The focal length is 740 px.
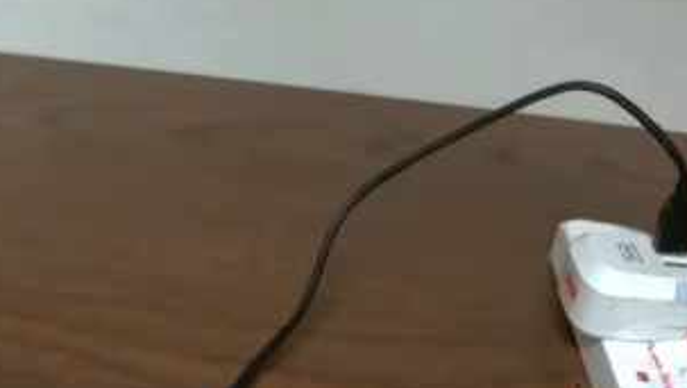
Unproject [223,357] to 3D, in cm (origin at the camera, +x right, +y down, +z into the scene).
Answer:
(-5.6, 7.6, 34.2)

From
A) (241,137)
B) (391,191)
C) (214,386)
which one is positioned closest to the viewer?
(214,386)

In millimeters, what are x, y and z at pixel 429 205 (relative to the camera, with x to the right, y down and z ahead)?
(55, 7, 474)

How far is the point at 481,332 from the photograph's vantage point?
1.220 feet

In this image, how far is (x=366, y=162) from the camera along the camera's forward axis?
519 mm

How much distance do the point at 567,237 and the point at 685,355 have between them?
0.279ft

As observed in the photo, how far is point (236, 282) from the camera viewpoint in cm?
39.0

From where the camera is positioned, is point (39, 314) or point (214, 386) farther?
point (39, 314)

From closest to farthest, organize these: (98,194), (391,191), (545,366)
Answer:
1. (545,366)
2. (98,194)
3. (391,191)

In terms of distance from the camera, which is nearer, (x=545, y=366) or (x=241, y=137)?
(x=545, y=366)

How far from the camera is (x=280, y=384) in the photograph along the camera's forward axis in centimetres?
32.9

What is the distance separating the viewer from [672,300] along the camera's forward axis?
33.9cm

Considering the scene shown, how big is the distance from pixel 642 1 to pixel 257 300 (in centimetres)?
39.6

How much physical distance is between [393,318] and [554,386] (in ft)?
0.277

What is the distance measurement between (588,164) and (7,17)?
0.482 m

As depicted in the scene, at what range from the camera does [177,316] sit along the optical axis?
36.3 centimetres

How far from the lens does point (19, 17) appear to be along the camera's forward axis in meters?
0.611

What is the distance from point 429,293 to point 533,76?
0.284m

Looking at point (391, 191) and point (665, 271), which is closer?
point (665, 271)

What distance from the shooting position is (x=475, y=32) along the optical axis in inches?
23.34

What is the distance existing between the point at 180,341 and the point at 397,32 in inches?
13.42

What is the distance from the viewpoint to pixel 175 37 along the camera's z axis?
2.002 ft

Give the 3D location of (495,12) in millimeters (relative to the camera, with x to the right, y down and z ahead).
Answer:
(120, -143, 583)
